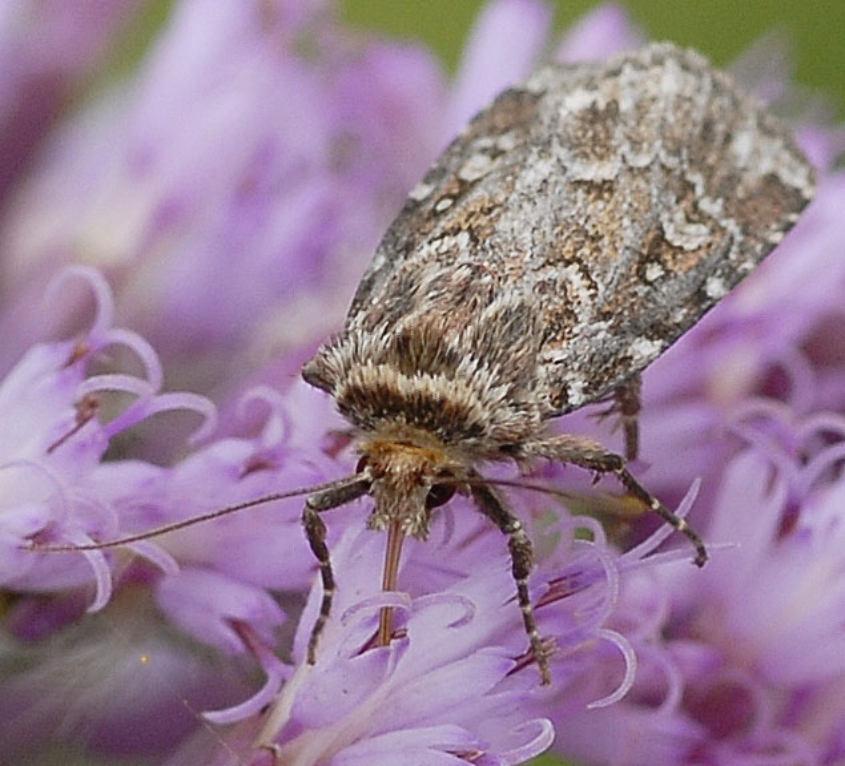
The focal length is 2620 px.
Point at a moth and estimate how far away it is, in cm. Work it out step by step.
Pixel: (543, 293)
Edge pixels: (309, 660), (724, 75)
Apparent span = sqrt((724 - 309)^2 + (660 - 75)^2) = 717 px
True span ≈ 1.6 cm
Depth = focal length * true span / apparent span = 2620 * 1.6 / 717 = 5.8 cm
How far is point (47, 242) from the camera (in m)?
0.070
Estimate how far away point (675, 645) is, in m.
0.061
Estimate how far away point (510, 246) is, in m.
0.058
